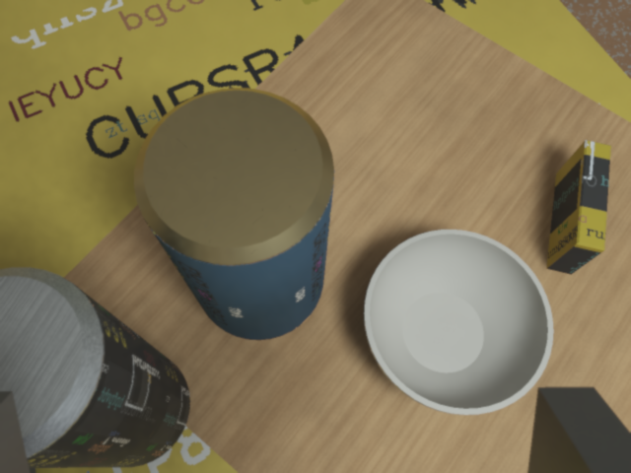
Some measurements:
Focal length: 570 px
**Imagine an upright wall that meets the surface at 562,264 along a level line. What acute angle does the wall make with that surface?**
0 degrees.

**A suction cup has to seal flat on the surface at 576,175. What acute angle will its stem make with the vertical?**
90 degrees.

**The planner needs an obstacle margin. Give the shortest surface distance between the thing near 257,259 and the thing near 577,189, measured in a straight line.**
12 centimeters.

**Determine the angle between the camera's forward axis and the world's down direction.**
22 degrees.

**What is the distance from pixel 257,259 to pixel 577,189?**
19 centimeters.

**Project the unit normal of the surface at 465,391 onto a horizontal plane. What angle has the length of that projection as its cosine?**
43 degrees.

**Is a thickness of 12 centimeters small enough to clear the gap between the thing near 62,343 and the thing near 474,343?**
No.

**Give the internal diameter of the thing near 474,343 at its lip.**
8 centimeters.

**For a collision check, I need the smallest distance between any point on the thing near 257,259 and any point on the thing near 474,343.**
2 centimeters.

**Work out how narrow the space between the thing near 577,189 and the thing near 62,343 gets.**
19 centimeters.

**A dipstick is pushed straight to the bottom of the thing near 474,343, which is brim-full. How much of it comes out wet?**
3 centimeters.

